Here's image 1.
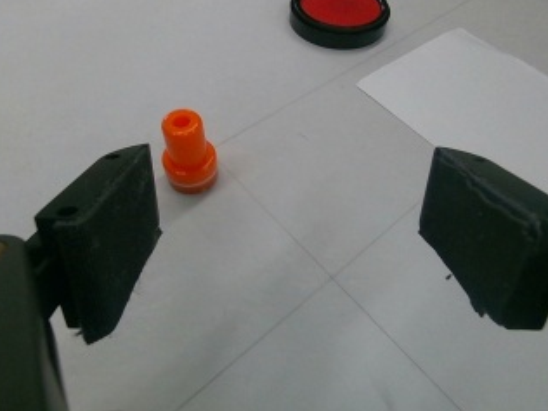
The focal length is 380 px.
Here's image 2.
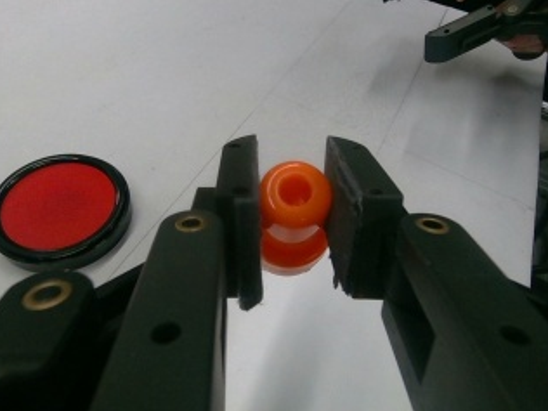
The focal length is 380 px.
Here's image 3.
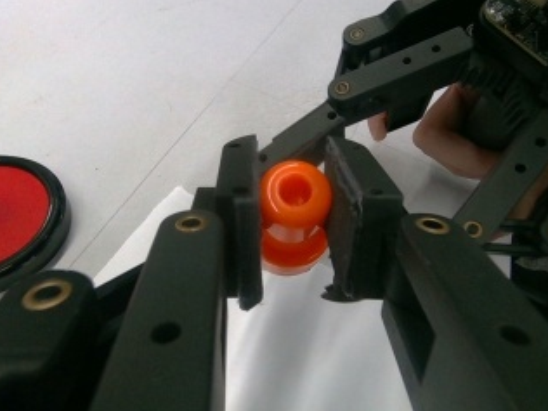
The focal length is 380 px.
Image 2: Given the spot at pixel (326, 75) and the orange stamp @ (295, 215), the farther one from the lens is the spot at pixel (326, 75).
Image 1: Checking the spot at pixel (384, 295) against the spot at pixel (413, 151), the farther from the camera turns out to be the spot at pixel (413, 151).
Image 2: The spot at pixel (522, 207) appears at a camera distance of twenty-five centimetres.
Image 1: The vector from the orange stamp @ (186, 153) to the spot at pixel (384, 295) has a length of eleven centimetres.
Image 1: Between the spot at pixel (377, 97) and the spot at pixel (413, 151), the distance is four centimetres.
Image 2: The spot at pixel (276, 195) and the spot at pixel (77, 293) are six centimetres apart.
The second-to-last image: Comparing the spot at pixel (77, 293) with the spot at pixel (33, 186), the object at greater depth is the spot at pixel (33, 186).
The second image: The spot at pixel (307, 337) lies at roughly eighteen centimetres from the camera.
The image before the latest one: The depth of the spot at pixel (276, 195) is ten centimetres.
